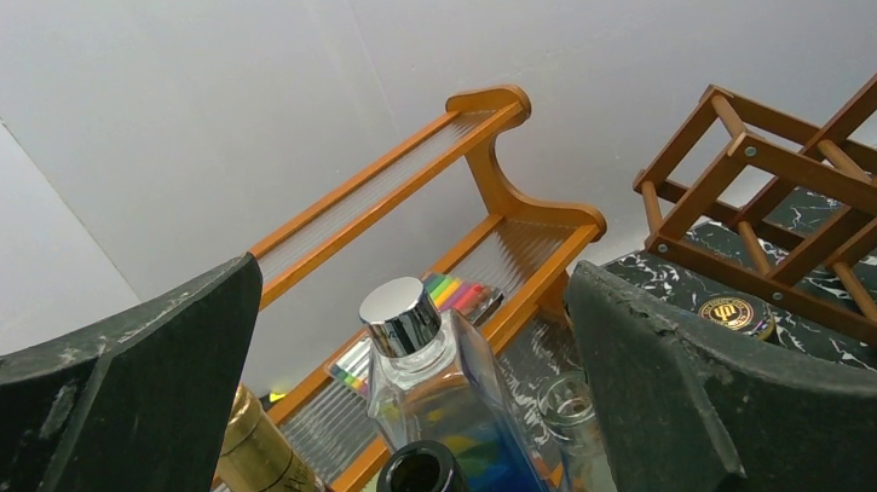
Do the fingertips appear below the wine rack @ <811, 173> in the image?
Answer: Yes
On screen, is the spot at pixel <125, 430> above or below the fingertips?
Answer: Below
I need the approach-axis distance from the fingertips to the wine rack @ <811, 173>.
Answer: 7.2 inches
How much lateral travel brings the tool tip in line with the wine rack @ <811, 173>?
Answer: Right by 11.5 inches
